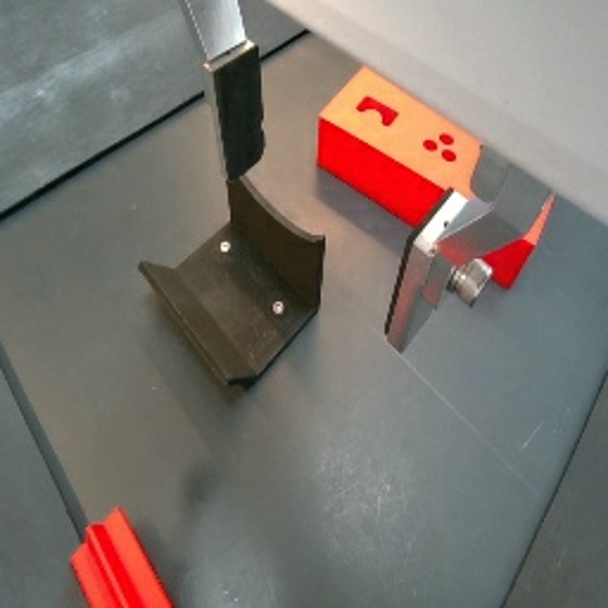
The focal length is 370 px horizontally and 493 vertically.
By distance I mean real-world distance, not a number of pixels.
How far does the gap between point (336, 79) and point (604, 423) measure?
0.423 m

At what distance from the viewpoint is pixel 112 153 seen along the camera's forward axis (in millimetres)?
437

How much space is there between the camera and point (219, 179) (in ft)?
1.374

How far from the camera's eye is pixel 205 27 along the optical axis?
0.138m

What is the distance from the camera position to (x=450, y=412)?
11.87 inches

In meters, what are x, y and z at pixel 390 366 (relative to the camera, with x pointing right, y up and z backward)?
(0.080, -0.041, -0.319)

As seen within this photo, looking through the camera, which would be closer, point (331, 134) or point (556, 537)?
point (556, 537)

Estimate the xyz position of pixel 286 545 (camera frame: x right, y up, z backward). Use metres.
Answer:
(-0.008, -0.126, -0.257)

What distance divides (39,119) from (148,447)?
30.6 centimetres

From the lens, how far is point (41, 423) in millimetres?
291

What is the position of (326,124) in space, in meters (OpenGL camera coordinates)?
(0.031, 0.144, -0.395)

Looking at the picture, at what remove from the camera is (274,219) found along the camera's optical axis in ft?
1.043

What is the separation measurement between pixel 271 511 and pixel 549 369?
0.255 m

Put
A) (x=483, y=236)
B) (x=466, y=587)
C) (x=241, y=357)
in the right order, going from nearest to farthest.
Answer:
1. (x=483, y=236)
2. (x=466, y=587)
3. (x=241, y=357)

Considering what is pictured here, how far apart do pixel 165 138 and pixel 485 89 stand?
44.8 centimetres

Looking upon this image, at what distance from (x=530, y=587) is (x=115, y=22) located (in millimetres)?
565

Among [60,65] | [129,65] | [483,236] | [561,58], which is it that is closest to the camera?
[561,58]

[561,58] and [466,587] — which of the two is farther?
[466,587]

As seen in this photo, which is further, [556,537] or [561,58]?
[556,537]

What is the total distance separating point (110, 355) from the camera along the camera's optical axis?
31.9 centimetres

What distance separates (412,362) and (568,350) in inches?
5.70

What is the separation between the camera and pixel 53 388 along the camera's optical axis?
30.4 centimetres

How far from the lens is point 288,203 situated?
0.404 m
